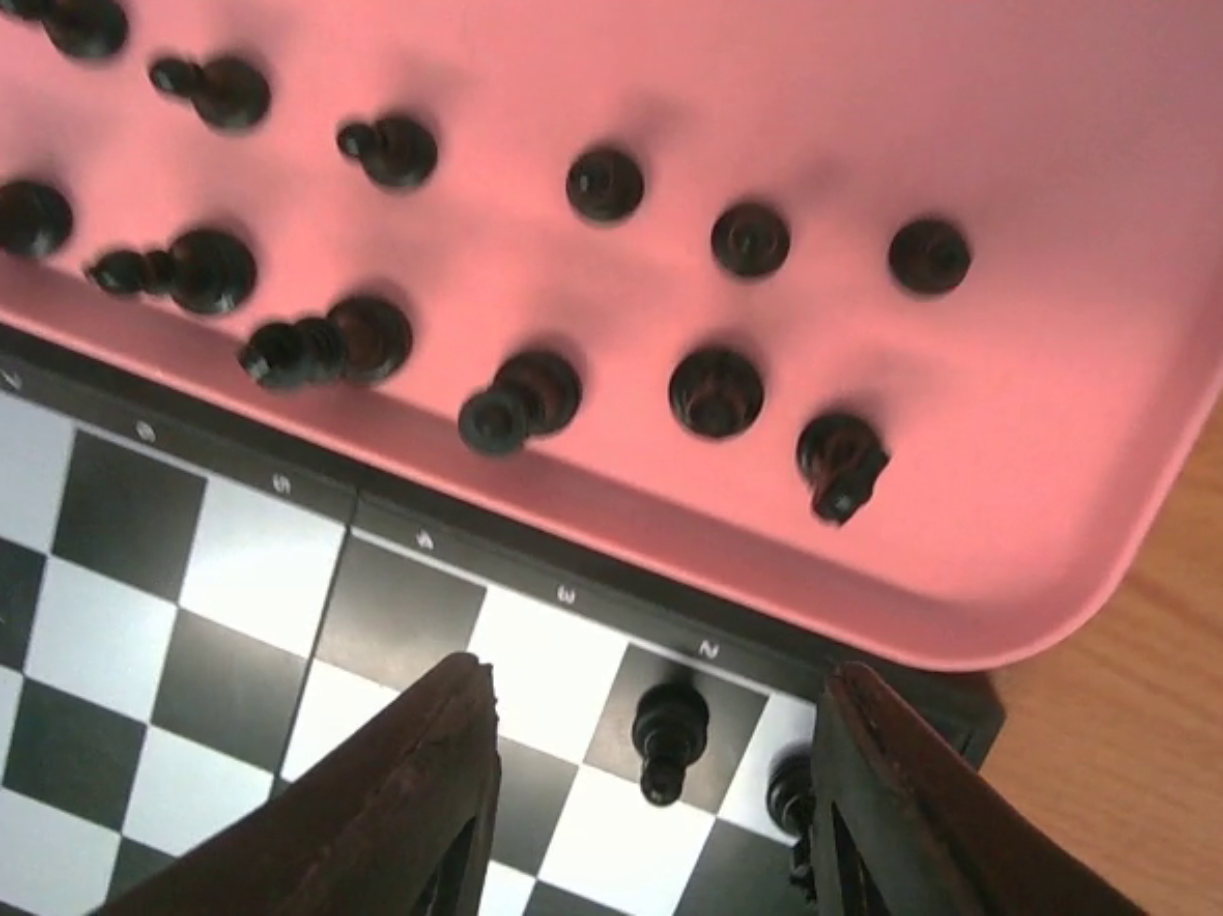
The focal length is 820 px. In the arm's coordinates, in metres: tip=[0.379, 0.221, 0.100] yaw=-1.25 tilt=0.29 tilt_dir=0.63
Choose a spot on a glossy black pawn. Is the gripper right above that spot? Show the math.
Glossy black pawn: pixel (83, 19)
Where the gripper would land: (701, 508)
Offset right in the picture: about -0.124 m
Offset up in the picture: about 0.100 m
Picture right, in the arm's axes = (cos(yaw), sin(yaw)) = (cos(-1.25), sin(-1.25)) = (0.315, -0.949)
Picture up, in the arm's axes = (-sin(yaw), cos(yaw)) = (0.949, 0.315)
Move = offset right * picture right + offset up * picture up = -0.124 * (0.315, -0.949) + 0.100 * (0.949, 0.315) = (0.056, 0.149) m
Target = tip + move = (0.379, 0.221) + (0.056, 0.149) = (0.435, 0.370) m
Distance to move = sqrt(0.056^2 + 0.149^2) = 0.159 m
Lined up (within 0.02 m)? 0.159 >= 0.02, so no
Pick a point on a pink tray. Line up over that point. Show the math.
Pink tray: pixel (1093, 88)
Where the gripper would land: (701, 508)
Offset right in the picture: about 0.075 m
Offset up in the picture: about 0.085 m
Picture right, in the arm's axes = (cos(yaw), sin(yaw)) = (cos(-1.25), sin(-1.25)) = (0.315, -0.949)
Picture up, in the arm's axes = (-sin(yaw), cos(yaw)) = (0.949, 0.315)
Move = offset right * picture right + offset up * picture up = 0.075 * (0.315, -0.949) + 0.085 * (0.949, 0.315) = (0.104, -0.044) m
Target = tip + move = (0.379, 0.221) + (0.104, -0.044) = (0.483, 0.177) m
Distance to move = sqrt(0.104^2 + (-0.044)^2) = 0.113 m
Lined up before moving (within 0.02 m)? 0.113 >= 0.02, so no
